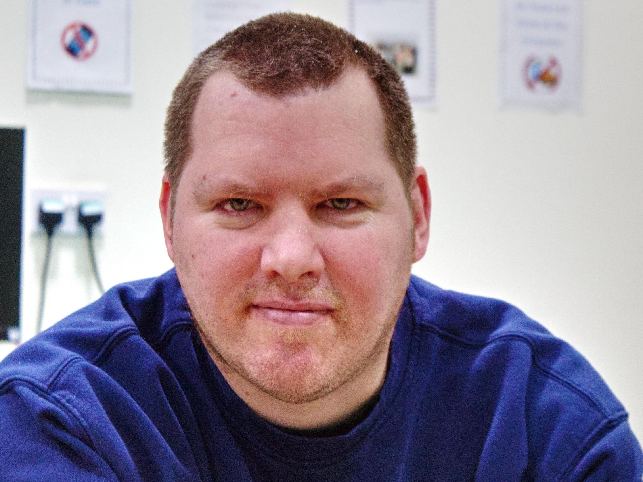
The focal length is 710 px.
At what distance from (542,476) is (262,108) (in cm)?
62

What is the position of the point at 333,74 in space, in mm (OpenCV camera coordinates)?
(16, -221, 943)

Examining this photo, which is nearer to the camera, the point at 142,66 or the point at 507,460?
the point at 507,460

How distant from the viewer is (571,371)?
1.02 m

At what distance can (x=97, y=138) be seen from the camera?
155 centimetres

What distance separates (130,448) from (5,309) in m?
0.63

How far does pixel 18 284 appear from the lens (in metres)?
1.31

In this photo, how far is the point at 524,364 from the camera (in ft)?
3.34

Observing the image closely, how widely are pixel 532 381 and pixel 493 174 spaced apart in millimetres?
856

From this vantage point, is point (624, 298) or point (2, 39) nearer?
point (2, 39)

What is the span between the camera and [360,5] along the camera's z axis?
1708 mm

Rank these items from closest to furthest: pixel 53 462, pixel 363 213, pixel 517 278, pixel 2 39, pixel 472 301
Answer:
pixel 53 462
pixel 363 213
pixel 472 301
pixel 2 39
pixel 517 278

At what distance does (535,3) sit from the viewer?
1808 millimetres

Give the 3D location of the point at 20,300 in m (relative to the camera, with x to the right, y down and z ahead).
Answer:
(-0.56, 0.11, 1.32)

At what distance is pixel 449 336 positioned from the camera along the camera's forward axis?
108 cm

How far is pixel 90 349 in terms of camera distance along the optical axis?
863mm

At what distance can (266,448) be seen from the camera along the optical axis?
934mm

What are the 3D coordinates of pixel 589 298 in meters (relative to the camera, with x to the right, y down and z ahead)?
(0.70, 0.15, 1.84)

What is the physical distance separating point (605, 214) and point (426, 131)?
54 cm

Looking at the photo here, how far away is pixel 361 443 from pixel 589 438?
30cm

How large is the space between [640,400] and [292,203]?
1.38m

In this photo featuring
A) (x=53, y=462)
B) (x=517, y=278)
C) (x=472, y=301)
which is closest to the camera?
(x=53, y=462)

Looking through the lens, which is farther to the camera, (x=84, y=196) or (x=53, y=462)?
(x=84, y=196)
